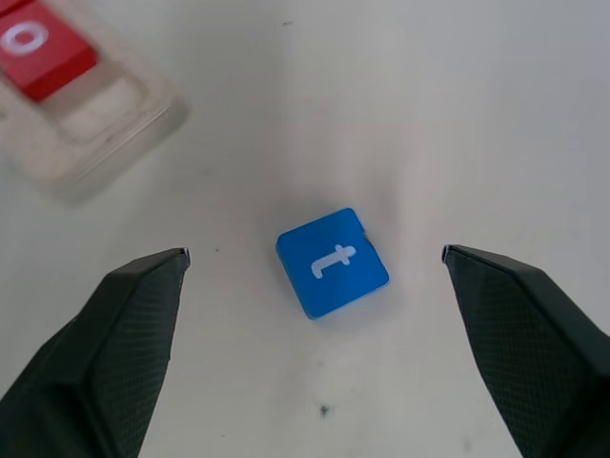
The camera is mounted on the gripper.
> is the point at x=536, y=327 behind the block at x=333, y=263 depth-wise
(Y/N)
N.
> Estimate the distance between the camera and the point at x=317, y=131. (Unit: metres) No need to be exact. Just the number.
0.19
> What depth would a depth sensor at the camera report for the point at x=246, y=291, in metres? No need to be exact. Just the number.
0.15
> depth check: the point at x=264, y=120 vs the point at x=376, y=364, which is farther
point at x=264, y=120
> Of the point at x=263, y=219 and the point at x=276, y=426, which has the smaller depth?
point at x=276, y=426
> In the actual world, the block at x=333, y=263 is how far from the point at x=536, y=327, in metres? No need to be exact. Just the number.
0.08
